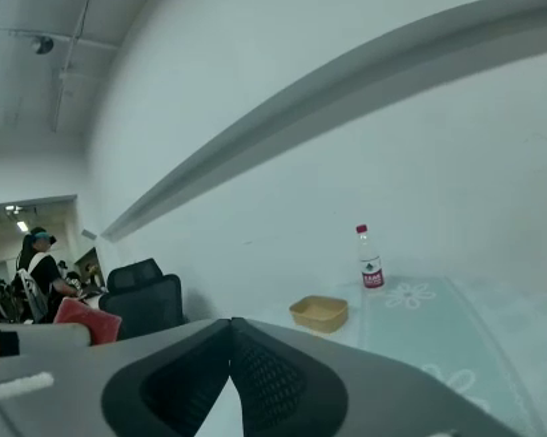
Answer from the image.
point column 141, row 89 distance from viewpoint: 109.1 cm
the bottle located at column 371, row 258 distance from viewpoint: 59.8 cm
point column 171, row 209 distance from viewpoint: 132.4 cm
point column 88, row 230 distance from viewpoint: 193.9 cm
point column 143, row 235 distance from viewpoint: 161.2 cm
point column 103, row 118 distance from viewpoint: 153.4 cm
